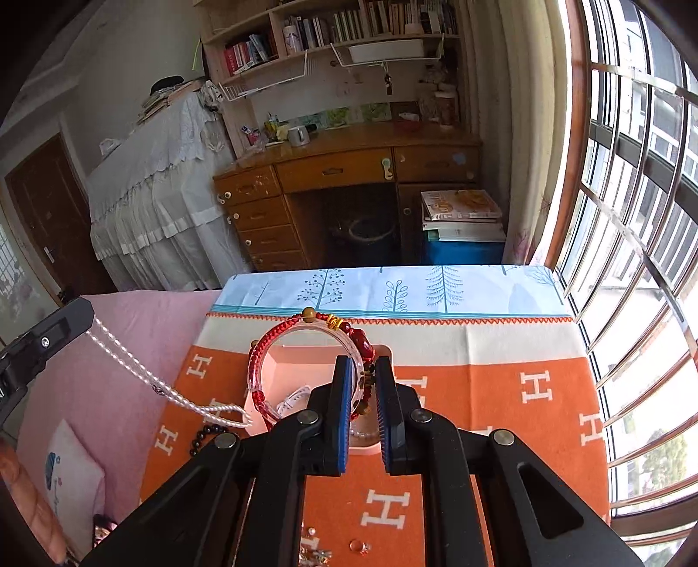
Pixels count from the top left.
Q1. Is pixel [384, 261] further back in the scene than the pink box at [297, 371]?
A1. Yes.

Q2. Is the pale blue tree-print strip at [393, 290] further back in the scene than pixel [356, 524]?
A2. Yes.

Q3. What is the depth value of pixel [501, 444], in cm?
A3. 6.1 cm.

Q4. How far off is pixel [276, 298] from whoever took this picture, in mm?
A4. 481 mm.

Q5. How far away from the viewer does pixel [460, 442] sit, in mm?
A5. 65 mm.

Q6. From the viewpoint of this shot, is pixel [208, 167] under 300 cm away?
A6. Yes.

